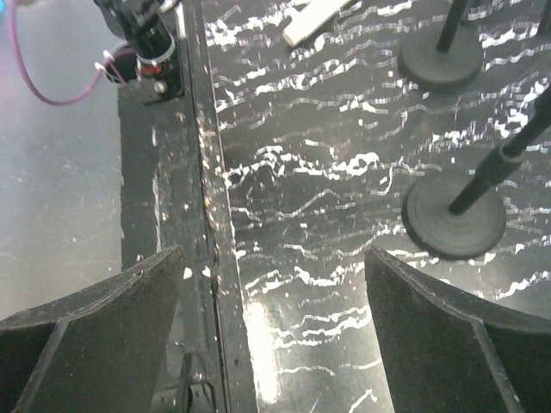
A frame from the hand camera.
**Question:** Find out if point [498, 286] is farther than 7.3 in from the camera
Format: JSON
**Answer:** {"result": true}

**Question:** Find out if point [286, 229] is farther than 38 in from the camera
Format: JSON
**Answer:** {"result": false}

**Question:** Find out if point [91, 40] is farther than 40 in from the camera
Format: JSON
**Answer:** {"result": false}

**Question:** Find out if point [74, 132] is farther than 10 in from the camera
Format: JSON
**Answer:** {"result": true}

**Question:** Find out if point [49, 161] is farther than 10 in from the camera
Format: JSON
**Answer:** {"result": true}

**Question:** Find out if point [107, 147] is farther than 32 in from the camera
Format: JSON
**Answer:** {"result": false}

